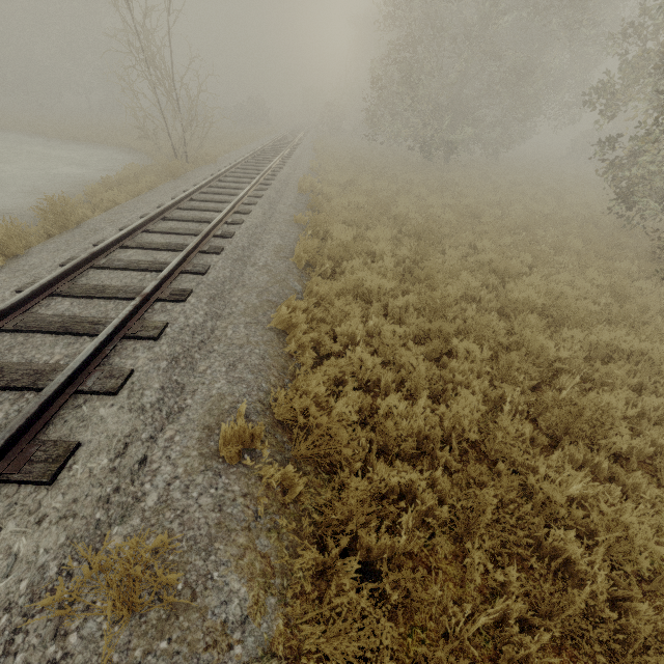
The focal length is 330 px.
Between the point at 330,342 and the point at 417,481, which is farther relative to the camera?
the point at 330,342

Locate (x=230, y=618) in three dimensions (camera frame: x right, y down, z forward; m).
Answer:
(-0.70, 1.98, 2.29)

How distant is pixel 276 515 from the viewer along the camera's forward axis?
300cm

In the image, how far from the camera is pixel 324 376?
4684 millimetres

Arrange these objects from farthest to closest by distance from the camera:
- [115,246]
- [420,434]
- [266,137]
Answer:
[266,137] > [115,246] > [420,434]

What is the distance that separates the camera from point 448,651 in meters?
2.34

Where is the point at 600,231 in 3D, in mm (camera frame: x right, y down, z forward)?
(8804, -3287, 10898)

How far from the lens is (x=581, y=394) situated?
465 cm

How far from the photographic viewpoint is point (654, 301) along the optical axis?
22.6 feet

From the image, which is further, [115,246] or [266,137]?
[266,137]

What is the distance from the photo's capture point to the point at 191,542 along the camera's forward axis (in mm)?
2547

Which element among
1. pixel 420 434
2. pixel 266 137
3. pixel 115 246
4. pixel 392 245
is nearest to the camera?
pixel 420 434

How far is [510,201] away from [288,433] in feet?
47.9

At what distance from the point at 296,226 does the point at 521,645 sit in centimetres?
887

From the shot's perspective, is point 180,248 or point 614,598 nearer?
point 614,598

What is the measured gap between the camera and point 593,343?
556 centimetres

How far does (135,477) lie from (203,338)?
2.06 metres

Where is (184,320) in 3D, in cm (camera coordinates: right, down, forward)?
(-212, -17, 476)

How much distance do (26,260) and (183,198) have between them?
14.5 feet

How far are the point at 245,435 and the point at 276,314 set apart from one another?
2403 millimetres

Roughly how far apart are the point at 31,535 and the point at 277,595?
6.00ft

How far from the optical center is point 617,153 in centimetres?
2627

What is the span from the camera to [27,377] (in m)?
3.55
